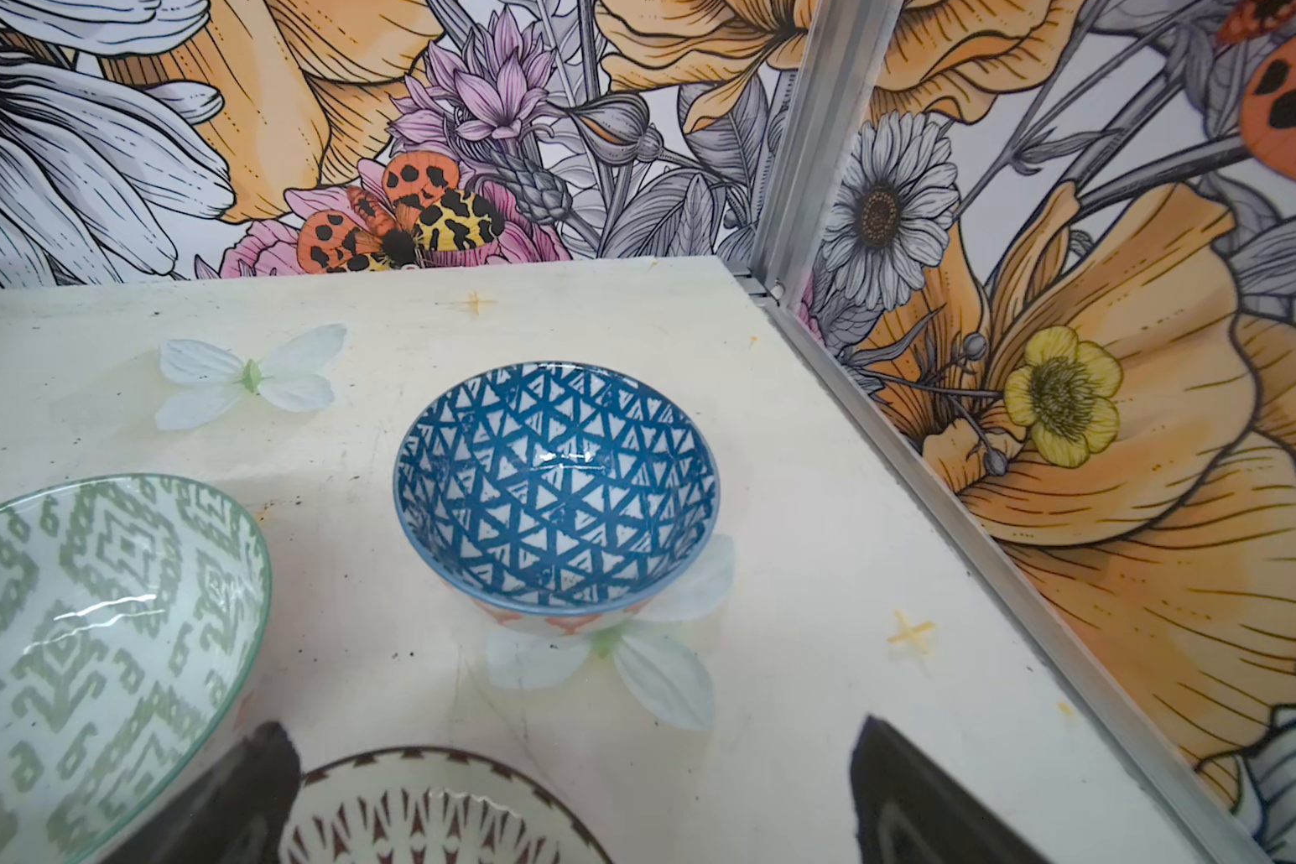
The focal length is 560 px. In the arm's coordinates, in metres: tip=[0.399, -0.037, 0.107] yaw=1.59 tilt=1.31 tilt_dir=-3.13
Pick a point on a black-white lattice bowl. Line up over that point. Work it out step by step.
Black-white lattice bowl: pixel (444, 837)
Going straight down, the gripper lands at: (566, 837)
Gap right in the image ~ -0.029 m
Gap up in the image ~ 0.003 m
Image right, in the arm's axes = (cos(yaw), sin(yaw)) = (cos(1.59), sin(1.59)) = (-0.019, 1.000)
Image up, in the arm's axes = (-sin(yaw), cos(yaw)) = (-1.000, -0.019)
Move = gap right * image right + gap up * image up = -0.029 * (-0.019, 1.000) + 0.003 * (-1.000, -0.019) = (-0.002, -0.029) m
Goal = tip + move = (0.399, -0.037) + (-0.002, -0.029) = (0.397, -0.066) m
Distance to move = sqrt((-0.002)**2 + (-0.029)**2) = 0.029 m
Lined up before the move (within 0.02 m)? 0.029 >= 0.02, so no
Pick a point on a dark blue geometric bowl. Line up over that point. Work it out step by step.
Dark blue geometric bowl: pixel (555, 482)
Going straight down, the gripper lands at: (566, 837)
Gap right in the image ~ -0.005 m
Gap up in the image ~ 0.137 m
Image right, in the arm's axes = (cos(yaw), sin(yaw)) = (cos(1.59), sin(1.59)) = (-0.019, 1.000)
Image up, in the arm's axes = (-sin(yaw), cos(yaw)) = (-1.000, -0.019)
Move = gap right * image right + gap up * image up = -0.005 * (-0.019, 1.000) + 0.137 * (-1.000, -0.019) = (-0.137, -0.008) m
Goal = tip + move = (0.399, -0.037) + (-0.137, -0.008) = (0.262, -0.045) m
Distance to move = sqrt((-0.137)**2 + (-0.008)**2) = 0.137 m
Lined up before the move (within 0.02 m)? 0.137 >= 0.02, so no
